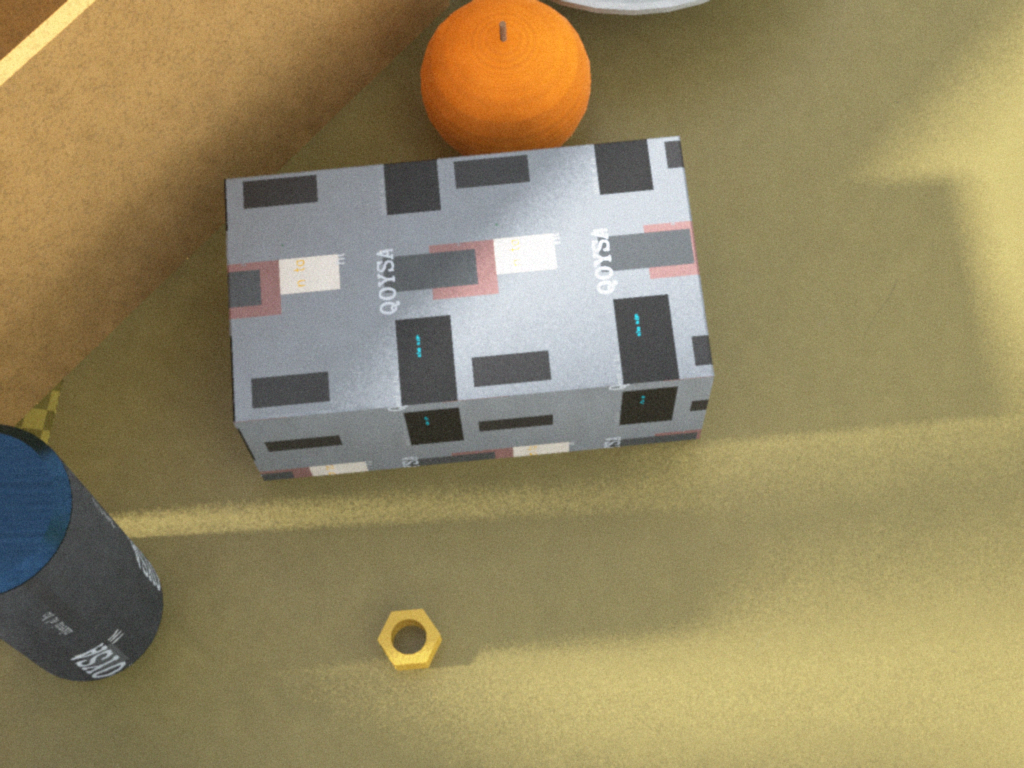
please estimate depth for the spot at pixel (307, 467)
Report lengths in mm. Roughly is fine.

634

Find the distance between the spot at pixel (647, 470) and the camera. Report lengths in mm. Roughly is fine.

643

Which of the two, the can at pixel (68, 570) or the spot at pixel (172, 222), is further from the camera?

spot at pixel (172, 222)

